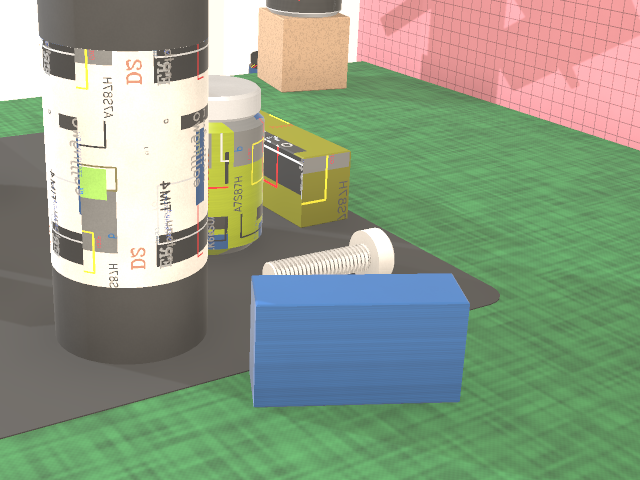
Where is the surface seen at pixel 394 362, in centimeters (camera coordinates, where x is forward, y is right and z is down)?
(47.0, 3.3, 5.5)

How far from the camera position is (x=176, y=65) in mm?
459

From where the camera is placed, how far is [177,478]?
41.8cm

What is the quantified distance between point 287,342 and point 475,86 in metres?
0.63

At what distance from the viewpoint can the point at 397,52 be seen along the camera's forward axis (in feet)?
3.67

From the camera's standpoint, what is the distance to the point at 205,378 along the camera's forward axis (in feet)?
1.61

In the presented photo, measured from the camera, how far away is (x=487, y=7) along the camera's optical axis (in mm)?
998

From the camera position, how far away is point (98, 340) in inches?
19.57

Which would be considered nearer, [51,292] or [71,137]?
[71,137]

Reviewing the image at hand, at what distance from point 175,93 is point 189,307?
0.11m

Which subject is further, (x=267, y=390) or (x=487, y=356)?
(x=487, y=356)

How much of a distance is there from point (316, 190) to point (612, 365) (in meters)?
0.23

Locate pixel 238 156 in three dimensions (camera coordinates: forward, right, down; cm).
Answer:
(60.7, -4.7, -4.8)

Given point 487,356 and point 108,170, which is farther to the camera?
point 487,356

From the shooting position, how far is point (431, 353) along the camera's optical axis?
470mm

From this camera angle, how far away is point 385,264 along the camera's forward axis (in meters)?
0.59

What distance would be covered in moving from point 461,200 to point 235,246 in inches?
7.63
